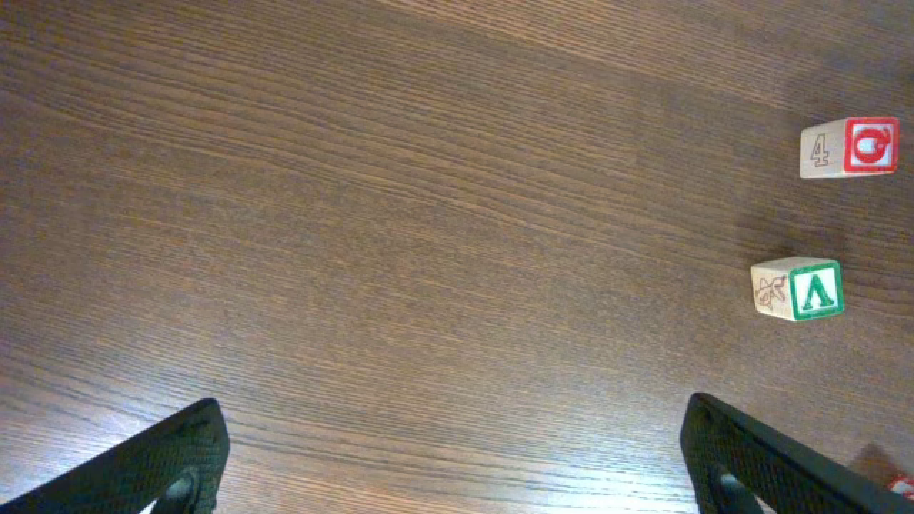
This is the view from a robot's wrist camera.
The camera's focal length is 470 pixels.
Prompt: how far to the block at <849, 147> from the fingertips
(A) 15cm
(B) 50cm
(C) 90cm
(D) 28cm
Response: (D)

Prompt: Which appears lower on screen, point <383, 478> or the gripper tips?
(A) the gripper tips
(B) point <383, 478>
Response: (B)

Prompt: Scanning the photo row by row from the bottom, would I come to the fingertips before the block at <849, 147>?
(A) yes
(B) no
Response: (A)

